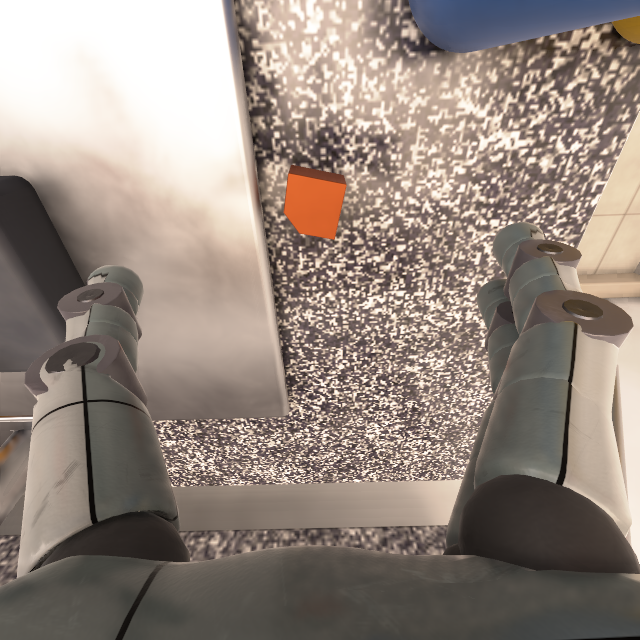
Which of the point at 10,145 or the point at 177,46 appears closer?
the point at 177,46

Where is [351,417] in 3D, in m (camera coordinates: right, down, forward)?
(0.036, 0.110, 0.368)

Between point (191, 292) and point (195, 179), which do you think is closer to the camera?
point (195, 179)

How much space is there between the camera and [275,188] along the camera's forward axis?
8.78 inches

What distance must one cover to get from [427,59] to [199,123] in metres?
0.133

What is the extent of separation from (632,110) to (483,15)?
15.7 centimetres

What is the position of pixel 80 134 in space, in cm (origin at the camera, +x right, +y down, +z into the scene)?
(-13.8, -10.7, 18.8)

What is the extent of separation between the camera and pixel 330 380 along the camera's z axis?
1.092 feet

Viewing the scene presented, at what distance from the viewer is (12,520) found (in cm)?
66.9

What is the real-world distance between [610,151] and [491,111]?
3.42 inches

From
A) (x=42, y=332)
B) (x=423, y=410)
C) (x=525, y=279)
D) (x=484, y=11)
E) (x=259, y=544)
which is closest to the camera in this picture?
(x=525, y=279)

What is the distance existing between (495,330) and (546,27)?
0.317ft

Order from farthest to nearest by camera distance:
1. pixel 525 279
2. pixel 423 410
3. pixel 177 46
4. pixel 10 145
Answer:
pixel 423 410, pixel 10 145, pixel 177 46, pixel 525 279

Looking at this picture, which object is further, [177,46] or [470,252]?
[470,252]

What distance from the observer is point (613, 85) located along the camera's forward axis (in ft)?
0.625

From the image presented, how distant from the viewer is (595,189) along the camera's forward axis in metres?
0.225

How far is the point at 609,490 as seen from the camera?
0.041 metres

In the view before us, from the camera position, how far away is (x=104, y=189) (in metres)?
0.206

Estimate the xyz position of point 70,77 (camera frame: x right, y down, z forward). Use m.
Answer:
(-0.132, -0.128, 0.172)

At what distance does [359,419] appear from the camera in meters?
0.370

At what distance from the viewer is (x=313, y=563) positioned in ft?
0.114

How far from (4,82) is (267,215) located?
153 millimetres

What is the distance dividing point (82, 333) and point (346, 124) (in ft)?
0.611
